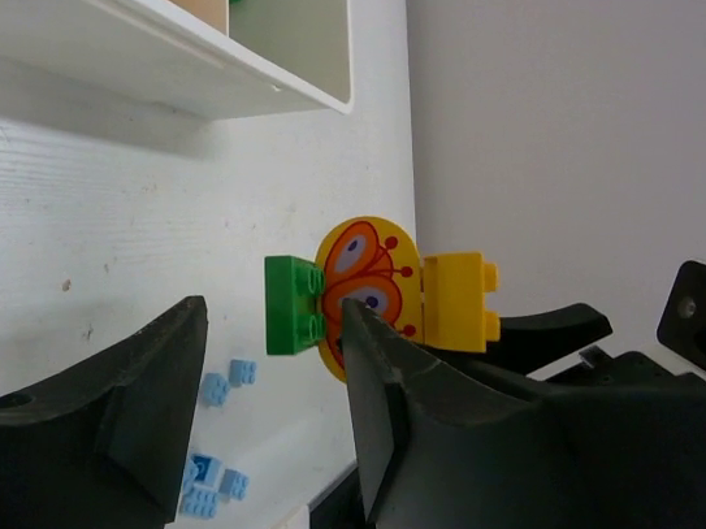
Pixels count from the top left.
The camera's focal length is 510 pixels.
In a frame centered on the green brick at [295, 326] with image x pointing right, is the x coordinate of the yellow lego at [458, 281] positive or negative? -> positive
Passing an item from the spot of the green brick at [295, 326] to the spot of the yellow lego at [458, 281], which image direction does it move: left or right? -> right
